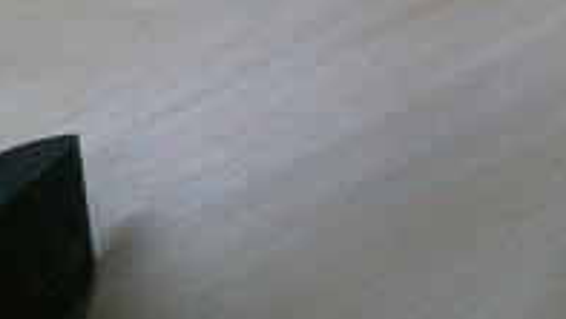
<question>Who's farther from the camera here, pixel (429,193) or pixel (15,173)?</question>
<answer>pixel (429,193)</answer>
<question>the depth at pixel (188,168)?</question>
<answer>~0.153 metres</answer>
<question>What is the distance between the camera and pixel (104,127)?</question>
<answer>~0.159 metres</answer>
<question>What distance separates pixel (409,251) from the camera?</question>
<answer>~0.140 metres</answer>
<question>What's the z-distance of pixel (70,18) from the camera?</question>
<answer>~0.174 metres</answer>
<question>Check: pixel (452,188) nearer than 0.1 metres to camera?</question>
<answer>no</answer>
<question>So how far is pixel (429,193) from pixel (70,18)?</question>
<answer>~0.108 metres</answer>
